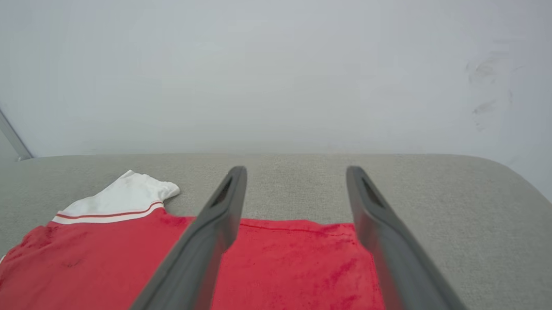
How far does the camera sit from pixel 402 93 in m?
0.568

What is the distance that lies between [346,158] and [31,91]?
0.944 m

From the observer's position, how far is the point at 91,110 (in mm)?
767

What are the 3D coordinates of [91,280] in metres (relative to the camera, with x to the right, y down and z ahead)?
(-0.201, 0.137, 0.278)

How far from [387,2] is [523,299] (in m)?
0.521

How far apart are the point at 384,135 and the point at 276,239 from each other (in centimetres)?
45.6

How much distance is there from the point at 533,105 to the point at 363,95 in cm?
39.2

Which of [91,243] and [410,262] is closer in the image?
[410,262]

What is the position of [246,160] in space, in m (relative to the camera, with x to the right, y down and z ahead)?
(-0.056, 0.010, 0.483)

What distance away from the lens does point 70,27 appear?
0.644 m

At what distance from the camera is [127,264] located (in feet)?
0.951

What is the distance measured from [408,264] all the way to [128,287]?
297mm

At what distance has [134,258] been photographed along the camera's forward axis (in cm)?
29.6

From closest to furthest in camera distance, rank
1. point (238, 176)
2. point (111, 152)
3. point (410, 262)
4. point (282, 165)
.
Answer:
point (410, 262) < point (238, 176) < point (282, 165) < point (111, 152)

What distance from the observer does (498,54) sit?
49.0 centimetres

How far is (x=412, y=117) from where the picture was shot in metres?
0.592

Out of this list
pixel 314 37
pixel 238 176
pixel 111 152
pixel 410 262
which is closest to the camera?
pixel 410 262

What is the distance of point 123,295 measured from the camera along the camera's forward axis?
10.16 inches

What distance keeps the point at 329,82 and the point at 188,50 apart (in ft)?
1.125

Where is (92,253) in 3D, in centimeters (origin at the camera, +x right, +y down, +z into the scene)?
(-22.2, 12.0, 31.2)

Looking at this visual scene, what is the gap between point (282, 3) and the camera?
0.525m

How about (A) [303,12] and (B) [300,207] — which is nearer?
(B) [300,207]

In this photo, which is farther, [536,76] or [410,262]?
[536,76]
